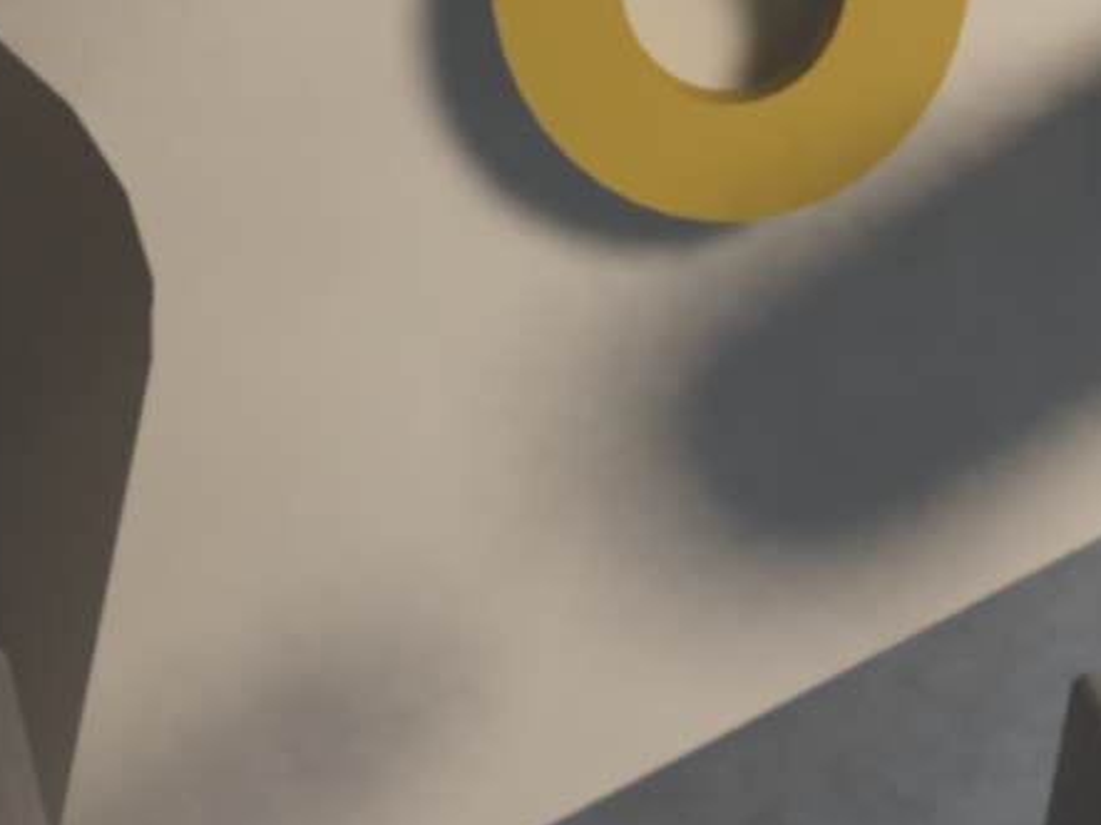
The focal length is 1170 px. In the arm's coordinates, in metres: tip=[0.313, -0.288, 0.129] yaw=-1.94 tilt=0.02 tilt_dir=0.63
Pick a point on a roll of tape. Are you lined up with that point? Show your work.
Roll of tape: at (766, 123)
Spot straight below the gripper: (622, 352)
Error right in the image ~ 0.021 m
Error up in the image ~ 0.041 m
Image right, in the arm's axes = (cos(yaw), sin(yaw)) = (cos(-1.94), sin(-1.94)) = (-0.361, -0.933)
Image up, in the arm's axes = (-sin(yaw), cos(yaw)) = (0.933, -0.361)
Move = error right * image right + error up * image up = 0.021 * (-0.361, -0.933) + 0.041 * (0.933, -0.361) = (0.031, -0.034) m
Target = tip + move = (0.313, -0.288) + (0.031, -0.034) = (0.344, -0.322) m
Distance to move = sqrt(0.031**2 + (-0.034)**2) = 0.046 m
Lined up (within 0.02 m)? 0.046 >= 0.02, so no
